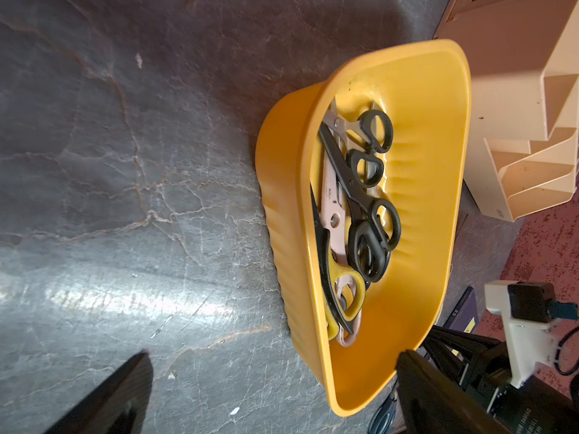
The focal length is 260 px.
Query: Which image half, left or right, should the arm drop a lid in so it shares a side with the part of the yellow box located at (414,77)?
Result: Right
Query: Which of the scissors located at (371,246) or the black scissor handle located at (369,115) leaves more empty space between itself and the bottom of the image?
Result: The black scissor handle
Query: To centre the yellow box located at (414,77) in the frame, would a left or right pan of the camera help?
Result: Right
